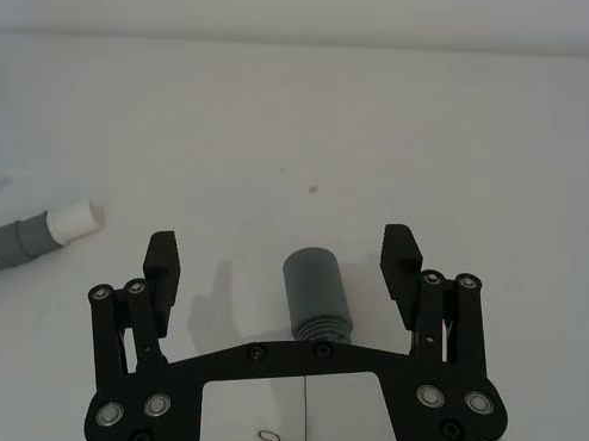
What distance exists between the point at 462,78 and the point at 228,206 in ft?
0.71

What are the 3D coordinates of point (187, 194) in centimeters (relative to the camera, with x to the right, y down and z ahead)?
(-7.6, -1.9, 33.0)

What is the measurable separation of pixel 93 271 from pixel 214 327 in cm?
9.2

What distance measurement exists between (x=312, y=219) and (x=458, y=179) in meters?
0.10

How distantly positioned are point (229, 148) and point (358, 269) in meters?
0.15

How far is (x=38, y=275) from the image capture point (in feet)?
0.98

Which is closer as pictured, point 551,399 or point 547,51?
point 551,399

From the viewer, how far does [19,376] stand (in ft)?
0.86

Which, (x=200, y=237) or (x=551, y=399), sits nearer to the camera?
(x=551, y=399)

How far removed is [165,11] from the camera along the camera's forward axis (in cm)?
47.9

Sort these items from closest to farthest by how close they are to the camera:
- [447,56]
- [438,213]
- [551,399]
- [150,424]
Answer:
[150,424]
[551,399]
[438,213]
[447,56]

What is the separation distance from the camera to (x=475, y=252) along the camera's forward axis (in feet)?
0.88

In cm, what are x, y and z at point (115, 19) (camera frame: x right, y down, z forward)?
(-20.6, -23.1, 51.2)

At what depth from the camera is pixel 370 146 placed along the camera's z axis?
0.34 metres

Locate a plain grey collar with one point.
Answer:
(315,285)

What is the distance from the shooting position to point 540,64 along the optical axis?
0.38m

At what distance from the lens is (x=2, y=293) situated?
0.979 ft

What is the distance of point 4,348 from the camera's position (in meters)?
0.28
